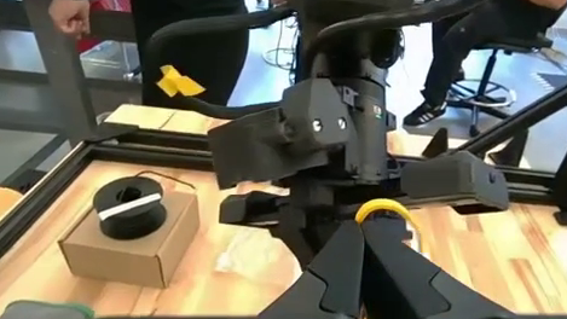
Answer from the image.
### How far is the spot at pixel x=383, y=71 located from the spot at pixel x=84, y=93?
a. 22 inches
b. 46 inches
b

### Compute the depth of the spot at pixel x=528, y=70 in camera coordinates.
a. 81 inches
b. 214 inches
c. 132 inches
c

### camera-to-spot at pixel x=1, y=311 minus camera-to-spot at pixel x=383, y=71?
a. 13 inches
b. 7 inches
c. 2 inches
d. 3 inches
b

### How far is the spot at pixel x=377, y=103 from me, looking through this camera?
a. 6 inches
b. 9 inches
b

